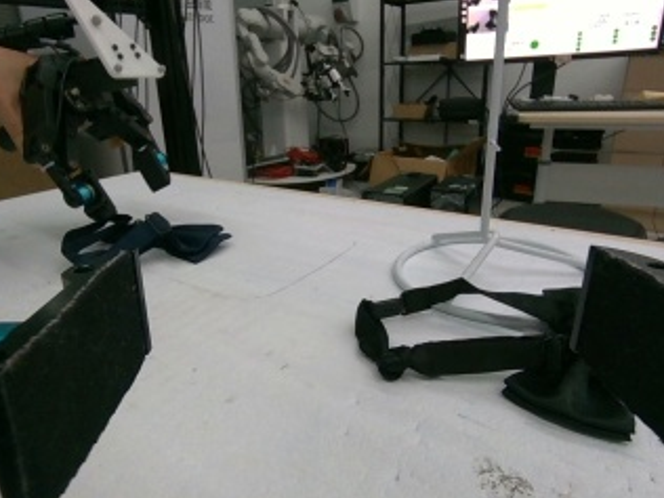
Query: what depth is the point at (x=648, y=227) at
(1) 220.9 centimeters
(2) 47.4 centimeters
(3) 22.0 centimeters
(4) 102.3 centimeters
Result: 1
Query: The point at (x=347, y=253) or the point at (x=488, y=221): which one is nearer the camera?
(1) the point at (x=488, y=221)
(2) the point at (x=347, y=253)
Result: 1
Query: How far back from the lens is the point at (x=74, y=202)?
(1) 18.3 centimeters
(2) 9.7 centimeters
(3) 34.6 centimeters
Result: 3
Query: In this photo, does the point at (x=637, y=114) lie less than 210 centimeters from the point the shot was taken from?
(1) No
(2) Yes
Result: 2
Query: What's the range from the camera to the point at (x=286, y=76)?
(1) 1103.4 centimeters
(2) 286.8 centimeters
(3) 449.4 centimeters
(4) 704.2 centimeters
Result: 2
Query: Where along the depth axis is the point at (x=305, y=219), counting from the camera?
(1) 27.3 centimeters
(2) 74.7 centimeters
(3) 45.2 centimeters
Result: 3
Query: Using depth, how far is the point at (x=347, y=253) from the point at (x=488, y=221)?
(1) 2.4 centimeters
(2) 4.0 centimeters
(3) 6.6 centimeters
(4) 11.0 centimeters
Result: 4
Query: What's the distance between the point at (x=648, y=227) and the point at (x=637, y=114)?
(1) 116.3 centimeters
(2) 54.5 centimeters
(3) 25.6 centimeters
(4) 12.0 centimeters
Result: 1
